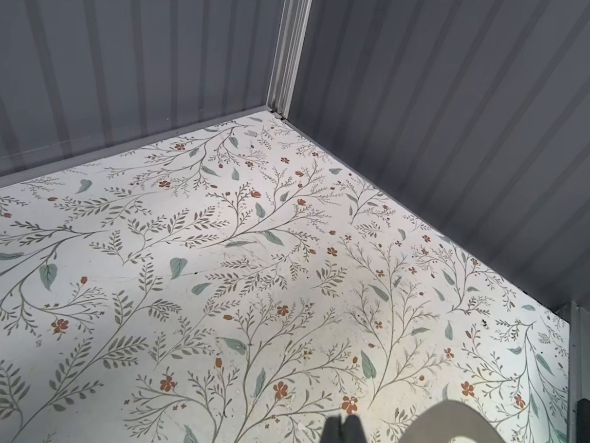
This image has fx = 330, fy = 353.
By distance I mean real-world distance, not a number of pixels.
How long would a straight line from point (209, 187) to point (412, 293) be? Answer: Going straight from point (209, 187) to point (412, 293) covers 341 mm.
Which is nearest the camera out of point (205, 161) and point (412, 293)? Answer: In the comparison between point (205, 161) and point (412, 293), the closer to the camera is point (412, 293).
What's the z-distance of point (325, 103) from the camera? Answer: The scene depth at point (325, 103) is 736 mm.
What's the distance to point (540, 294) from the camera position? Answer: Seen from the camera, point (540, 294) lies at a depth of 577 mm.
What's the distance from my viewpoint to point (554, 381)? Answer: The range from the camera to point (554, 381) is 409 mm.
